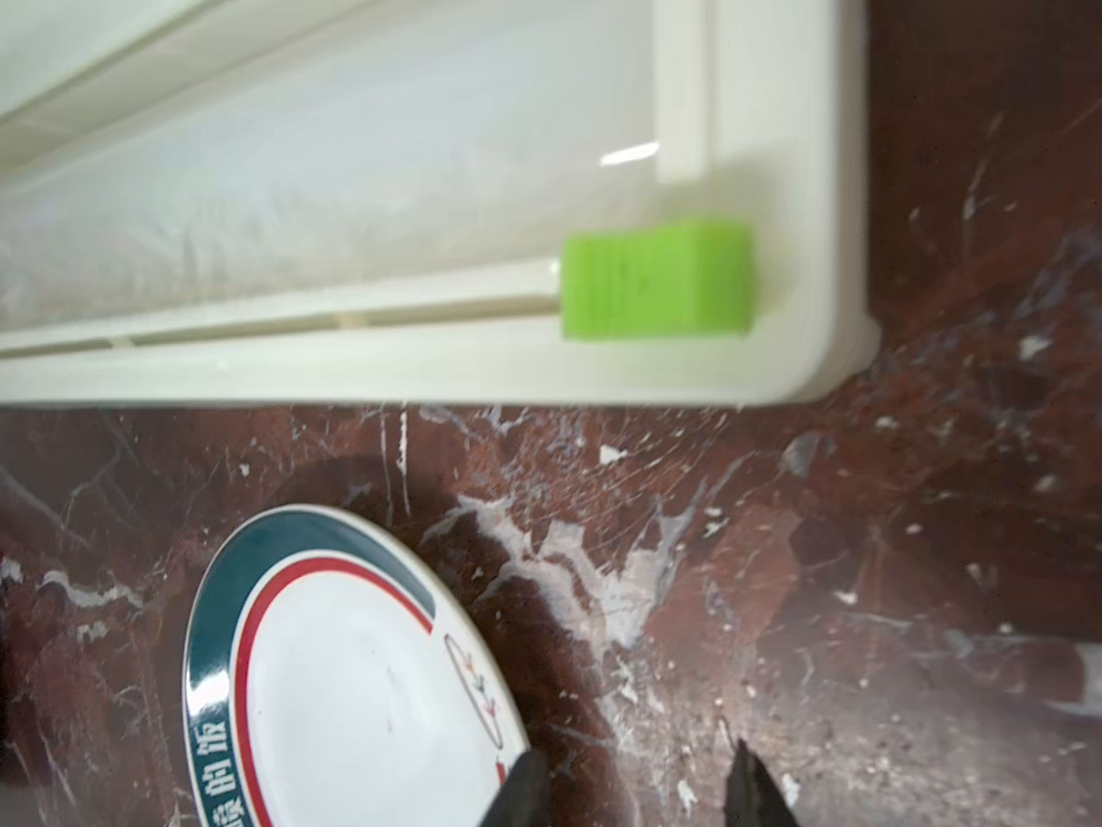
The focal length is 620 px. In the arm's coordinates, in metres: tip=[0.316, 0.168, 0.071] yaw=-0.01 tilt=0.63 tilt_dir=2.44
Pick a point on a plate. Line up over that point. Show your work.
Plate: at (352, 717)
Where the gripper would land: (765, 631)
Offset right in the image ≈ -0.148 m
Offset up in the image ≈ -0.056 m
Image right, in the arm's axes = (cos(yaw), sin(yaw)) = (cos(-0.01), sin(-0.01)) = (1.000, -0.010)
Image up, in the arm's axes = (-sin(yaw), cos(yaw)) = (0.010, 1.000)
Move = offset right × image right + offset up × image up = -0.148 × (1.000, -0.010) + (-0.056) × (0.010, 1.000) = (-0.149, -0.055) m
Target = tip + move = (0.316, 0.168) + (-0.149, -0.055) = (0.167, 0.113) m
Length of the move = √((-0.149)² + (-0.055)²) = 0.159 m
Lined up before the move (within 0.02 m)? 0.159 ≥ 0.02, so no
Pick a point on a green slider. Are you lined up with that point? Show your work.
Green slider: at (668, 280)
Where the gripper would land: (765, 631)
Offset right in the image ≈ 0.016 m, after correcting for the viewing angle (in raw pixels, the point is left of the landing spot)
Offset up in the image ≈ 0.066 m
Image right, in the arm's axes = (cos(yaw), sin(yaw)) = (cos(-0.01), sin(-0.01)) = (1.000, -0.010)
Image up, in the arm's axes = (-sin(yaw), cos(yaw)) = (0.010, 1.000)
Move = offset right × image right + offset up × image up = 0.016 × (1.000, -0.010) + 0.066 × (0.010, 1.000) = (0.017, 0.066) m
Target = tip + move = (0.316, 0.168) + (0.017, 0.066) = (0.333, 0.234) m
Length of the move = √(0.017² + 0.066²) = 0.068 m
Lined up (within 0.02 m)? 0.068 ≥ 0.02, so no
